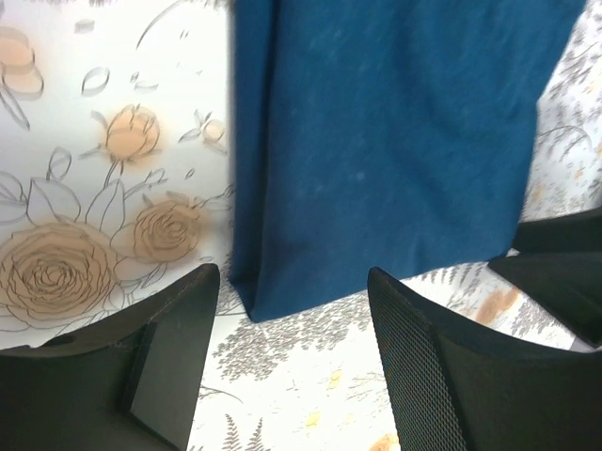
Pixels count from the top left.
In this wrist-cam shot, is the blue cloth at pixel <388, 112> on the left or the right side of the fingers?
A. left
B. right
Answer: B
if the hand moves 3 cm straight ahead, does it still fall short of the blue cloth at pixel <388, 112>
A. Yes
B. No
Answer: A
